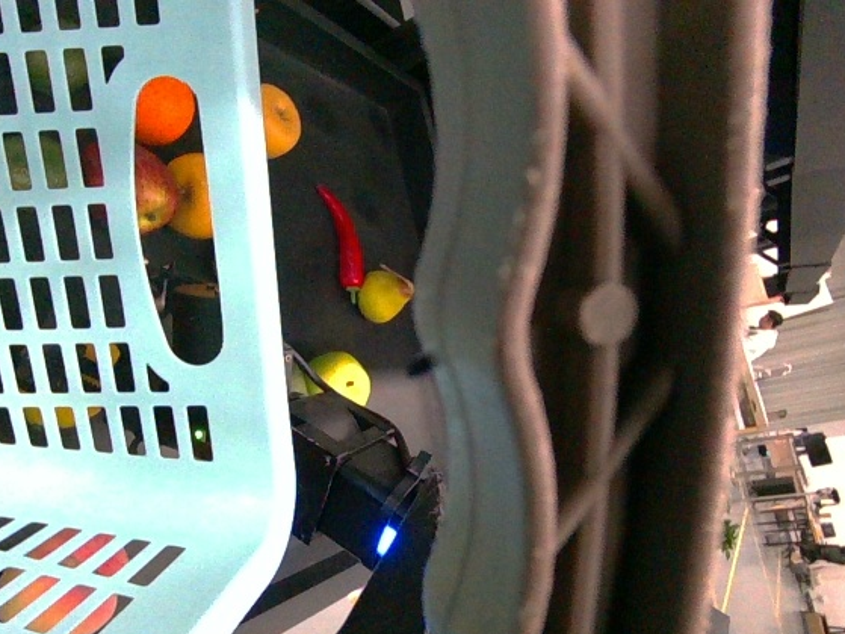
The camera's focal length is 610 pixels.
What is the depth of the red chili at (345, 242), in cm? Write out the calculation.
True span ≈ 13.2 cm
Edge pixels: (333, 192), (356, 288)
Apparent span = √((356 - 333)² + (288 - 192)²) = 99 px
Distance = focal length · true span / apparent span = 610 · 13.2 / 99 = 81.3 cm
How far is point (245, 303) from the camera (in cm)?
22.2
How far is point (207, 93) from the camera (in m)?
0.20
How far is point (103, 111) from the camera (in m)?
0.21
